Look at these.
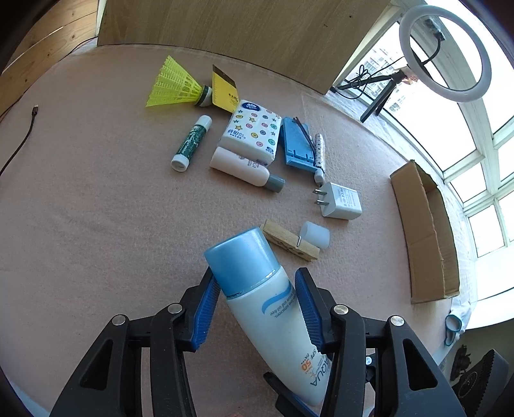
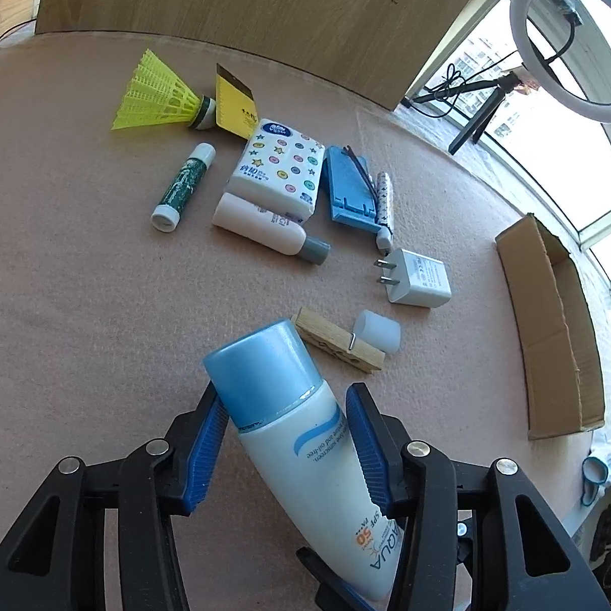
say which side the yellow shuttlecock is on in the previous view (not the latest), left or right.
left
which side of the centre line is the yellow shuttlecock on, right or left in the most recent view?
left
